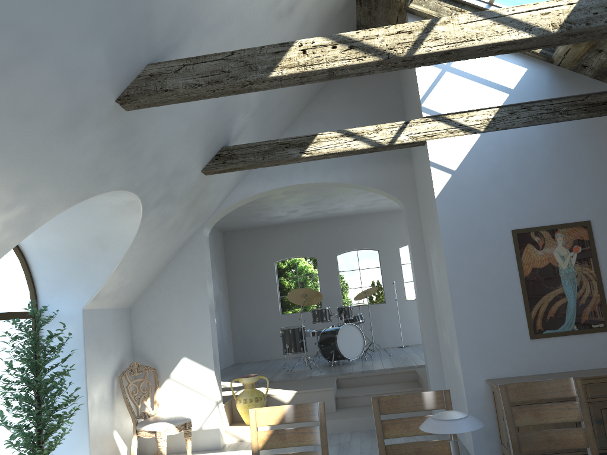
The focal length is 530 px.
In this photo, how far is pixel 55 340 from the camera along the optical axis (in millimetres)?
5521

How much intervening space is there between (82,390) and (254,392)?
2169mm

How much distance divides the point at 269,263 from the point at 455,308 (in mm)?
7120

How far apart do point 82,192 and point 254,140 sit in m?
2.50

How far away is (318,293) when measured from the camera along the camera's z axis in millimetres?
9058

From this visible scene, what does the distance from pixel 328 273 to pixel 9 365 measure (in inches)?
301

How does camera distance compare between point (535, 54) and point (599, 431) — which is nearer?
point (599, 431)

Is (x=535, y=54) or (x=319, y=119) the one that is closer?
(x=535, y=54)

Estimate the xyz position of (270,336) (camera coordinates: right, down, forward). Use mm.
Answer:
(-725, 2411, 11589)

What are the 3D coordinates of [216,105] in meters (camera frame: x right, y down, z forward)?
(-0.79, -1.12, 4.79)

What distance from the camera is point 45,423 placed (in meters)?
4.63

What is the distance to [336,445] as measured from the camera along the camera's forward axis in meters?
5.90

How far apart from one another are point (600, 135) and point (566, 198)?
0.70 metres

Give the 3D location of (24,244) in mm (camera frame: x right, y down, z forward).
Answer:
(-2855, 179, 5381)

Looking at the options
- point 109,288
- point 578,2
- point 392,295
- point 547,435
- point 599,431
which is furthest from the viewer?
point 392,295

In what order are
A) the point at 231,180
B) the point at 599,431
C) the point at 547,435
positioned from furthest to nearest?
the point at 231,180
the point at 599,431
the point at 547,435

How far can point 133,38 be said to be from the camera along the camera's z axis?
3295mm

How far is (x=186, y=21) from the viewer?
360 centimetres

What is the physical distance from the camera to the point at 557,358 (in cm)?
490

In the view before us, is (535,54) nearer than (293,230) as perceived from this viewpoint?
Yes

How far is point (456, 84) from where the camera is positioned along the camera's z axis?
17.6 ft

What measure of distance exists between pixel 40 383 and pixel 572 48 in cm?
573

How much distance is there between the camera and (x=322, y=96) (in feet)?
22.4
